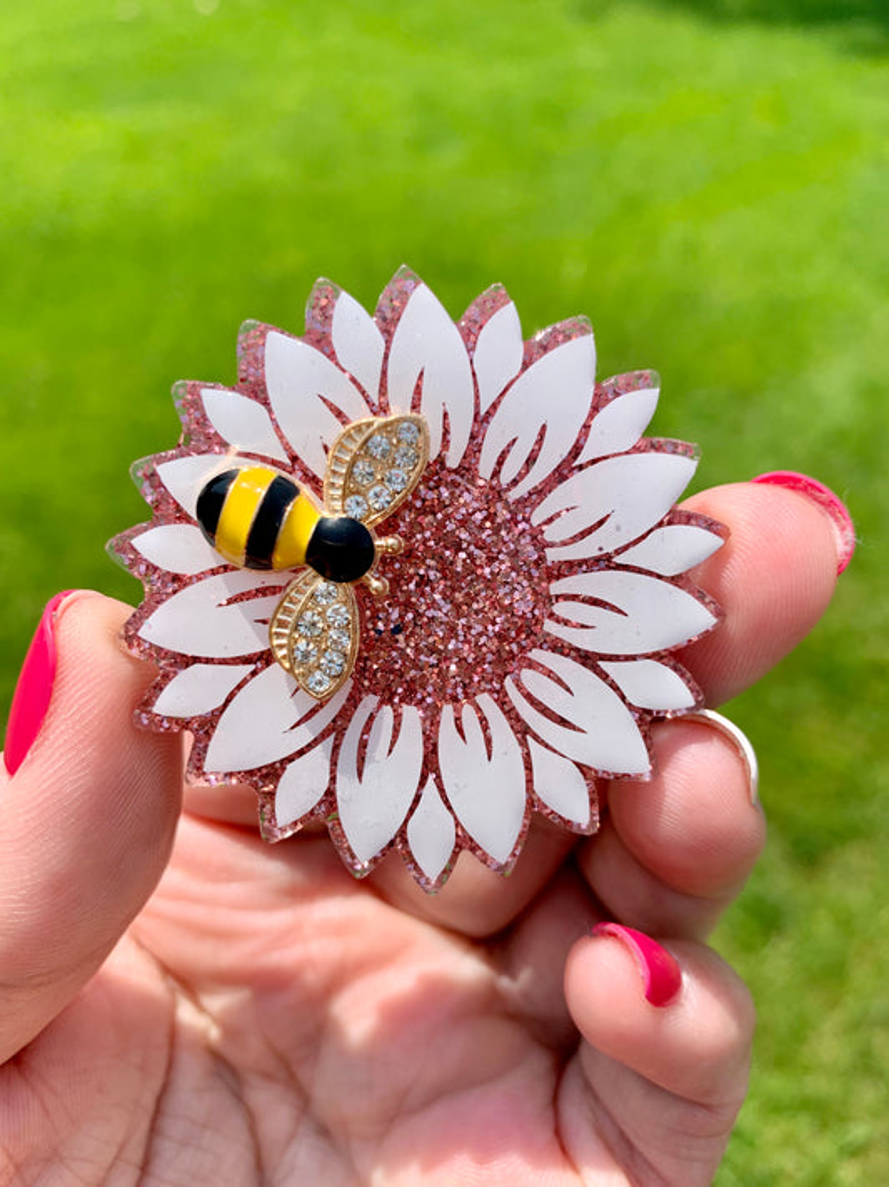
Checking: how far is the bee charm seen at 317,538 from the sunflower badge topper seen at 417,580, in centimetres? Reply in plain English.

Straight-line distance, the bee charm seen at 317,538 to the sunflower badge topper seen at 417,580: 1.0 cm.

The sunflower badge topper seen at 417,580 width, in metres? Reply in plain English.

To fit around the sunflower badge topper seen at 417,580, the fingers should spread 0.048 m.

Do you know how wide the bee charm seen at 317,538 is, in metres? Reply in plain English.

The width across the bee charm seen at 317,538 works out to 0.020 m.

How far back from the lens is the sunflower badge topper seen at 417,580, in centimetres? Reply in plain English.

The sunflower badge topper seen at 417,580 sits 12.5 cm from the camera.

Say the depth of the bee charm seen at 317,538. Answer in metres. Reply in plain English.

Seen from the camera, the bee charm seen at 317,538 lies at a depth of 0.118 m.

